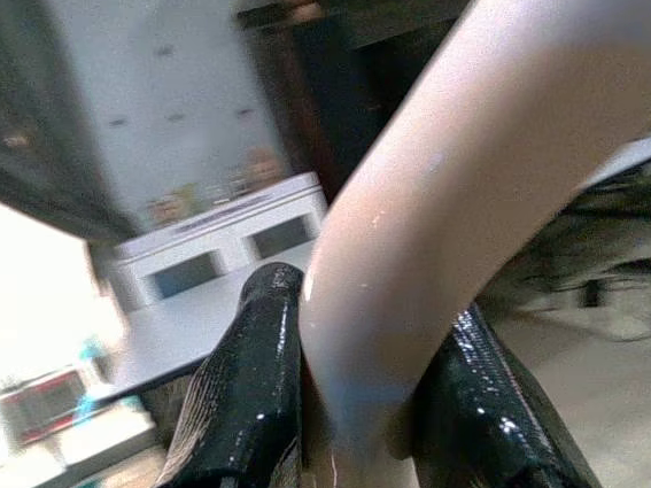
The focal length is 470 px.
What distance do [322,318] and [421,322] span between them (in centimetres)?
1.3

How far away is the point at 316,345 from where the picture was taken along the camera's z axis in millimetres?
65

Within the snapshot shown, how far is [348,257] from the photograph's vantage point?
61 mm

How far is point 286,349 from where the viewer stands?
0.065 metres

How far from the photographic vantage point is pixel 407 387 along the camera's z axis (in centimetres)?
6.5

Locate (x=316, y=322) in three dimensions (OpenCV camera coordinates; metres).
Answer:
(-0.001, 0.011, 0.064)

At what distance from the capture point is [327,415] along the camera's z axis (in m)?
0.068

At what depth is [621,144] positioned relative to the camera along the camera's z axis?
77 millimetres

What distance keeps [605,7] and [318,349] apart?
0.063m

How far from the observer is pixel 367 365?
63 millimetres

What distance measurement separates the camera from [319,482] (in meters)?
0.076

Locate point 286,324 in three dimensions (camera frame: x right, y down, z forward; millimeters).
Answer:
(-6, 12, 70)

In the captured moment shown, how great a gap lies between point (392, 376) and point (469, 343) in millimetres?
11

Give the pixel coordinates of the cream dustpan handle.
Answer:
(460, 210)

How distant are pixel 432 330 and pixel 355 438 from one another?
21mm
